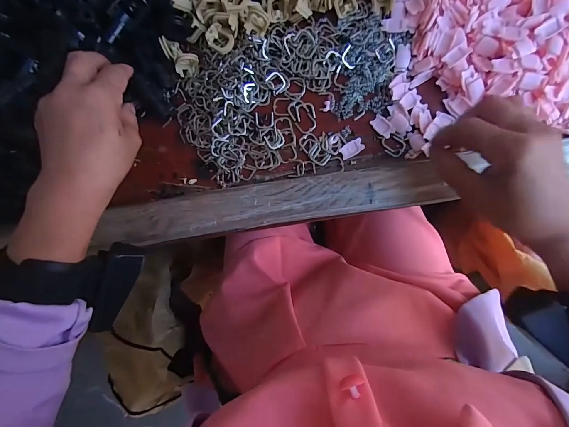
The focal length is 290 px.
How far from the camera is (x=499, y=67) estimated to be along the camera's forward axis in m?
0.26

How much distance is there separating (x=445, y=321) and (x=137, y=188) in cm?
35.5

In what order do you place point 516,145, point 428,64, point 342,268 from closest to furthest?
point 516,145 → point 428,64 → point 342,268

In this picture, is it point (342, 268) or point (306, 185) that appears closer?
point (306, 185)

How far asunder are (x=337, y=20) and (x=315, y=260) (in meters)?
0.29

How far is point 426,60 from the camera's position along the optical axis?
0.28 m

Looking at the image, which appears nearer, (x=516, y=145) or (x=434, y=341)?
(x=516, y=145)

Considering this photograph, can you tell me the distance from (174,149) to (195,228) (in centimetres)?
8.9

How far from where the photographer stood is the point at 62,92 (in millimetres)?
208

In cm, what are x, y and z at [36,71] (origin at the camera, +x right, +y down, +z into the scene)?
(-24.2, -13.8, 28.7)

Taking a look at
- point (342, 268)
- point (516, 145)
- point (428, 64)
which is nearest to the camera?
point (516, 145)

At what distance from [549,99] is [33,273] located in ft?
1.43

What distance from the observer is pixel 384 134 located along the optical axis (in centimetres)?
29.5

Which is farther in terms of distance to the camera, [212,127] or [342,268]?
[342,268]

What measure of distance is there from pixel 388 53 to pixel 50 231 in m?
0.32

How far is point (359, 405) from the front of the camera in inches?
5.97

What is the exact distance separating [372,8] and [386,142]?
0.13 meters

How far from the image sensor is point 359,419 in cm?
14.6

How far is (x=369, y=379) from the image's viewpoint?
167 mm

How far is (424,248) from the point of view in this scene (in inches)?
15.52

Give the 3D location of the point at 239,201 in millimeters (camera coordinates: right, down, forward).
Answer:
(-44, -12, 288)

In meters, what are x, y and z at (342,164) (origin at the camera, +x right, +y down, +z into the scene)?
(0.058, -0.049, 0.295)

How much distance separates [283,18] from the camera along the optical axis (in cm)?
30.0
